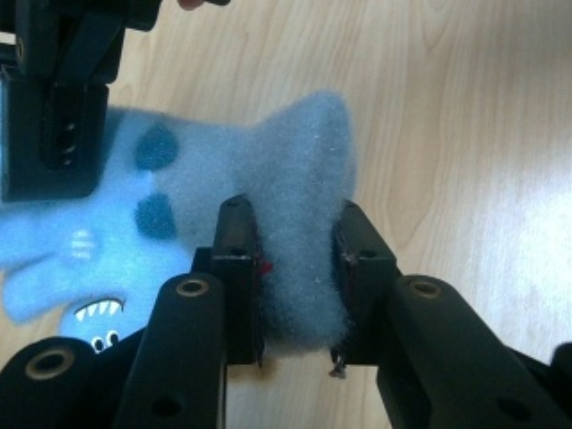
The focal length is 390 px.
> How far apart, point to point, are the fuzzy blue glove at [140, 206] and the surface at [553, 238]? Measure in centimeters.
Estimated: 19.0 centimeters.
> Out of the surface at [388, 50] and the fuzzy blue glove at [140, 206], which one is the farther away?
Looks like the surface at [388, 50].
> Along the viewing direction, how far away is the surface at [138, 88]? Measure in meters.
Close to 0.300 meters.
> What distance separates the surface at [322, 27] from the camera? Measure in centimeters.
Around 27.5 centimeters.
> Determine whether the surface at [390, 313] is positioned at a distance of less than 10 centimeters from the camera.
Yes.
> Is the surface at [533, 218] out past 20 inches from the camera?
No.
